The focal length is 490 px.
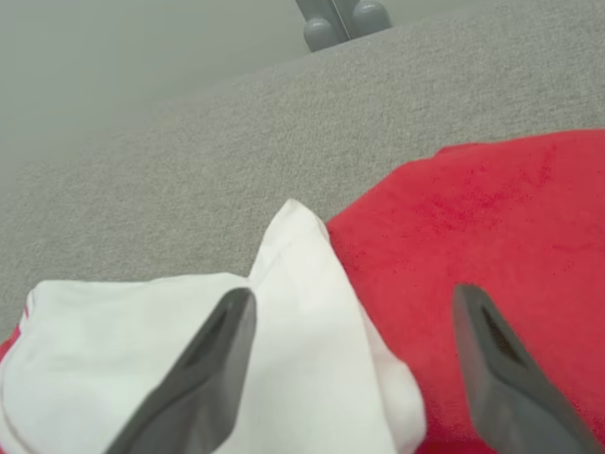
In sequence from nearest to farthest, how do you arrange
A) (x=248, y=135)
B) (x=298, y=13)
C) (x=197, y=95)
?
(x=248, y=135), (x=197, y=95), (x=298, y=13)

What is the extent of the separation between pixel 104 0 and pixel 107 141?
14.35 inches

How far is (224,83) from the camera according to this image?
0.372 metres

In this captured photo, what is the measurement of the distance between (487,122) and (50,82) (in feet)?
2.492

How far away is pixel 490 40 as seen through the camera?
0.256 meters

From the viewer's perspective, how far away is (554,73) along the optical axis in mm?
215

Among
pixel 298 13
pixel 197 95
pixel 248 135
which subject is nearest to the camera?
pixel 248 135

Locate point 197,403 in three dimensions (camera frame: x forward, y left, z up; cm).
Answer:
(8.0, 1.7, -2.9)

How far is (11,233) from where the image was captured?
35.6 centimetres

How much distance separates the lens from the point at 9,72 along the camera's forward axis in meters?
0.787

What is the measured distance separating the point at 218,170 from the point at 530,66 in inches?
6.66

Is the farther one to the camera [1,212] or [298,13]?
[298,13]

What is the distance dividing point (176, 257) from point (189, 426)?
18.2 centimetres

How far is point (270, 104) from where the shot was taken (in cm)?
31.1

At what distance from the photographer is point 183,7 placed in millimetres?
645

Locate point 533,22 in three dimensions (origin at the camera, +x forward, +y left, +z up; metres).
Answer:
(0.250, -0.119, 0.105)

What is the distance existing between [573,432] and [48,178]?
1.334 feet

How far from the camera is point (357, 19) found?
60.7 cm

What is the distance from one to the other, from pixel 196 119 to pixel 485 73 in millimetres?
193

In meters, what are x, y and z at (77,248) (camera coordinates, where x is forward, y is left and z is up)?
(0.301, 0.134, -0.014)

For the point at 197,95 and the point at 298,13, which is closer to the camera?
the point at 197,95

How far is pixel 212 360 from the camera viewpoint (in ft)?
0.289
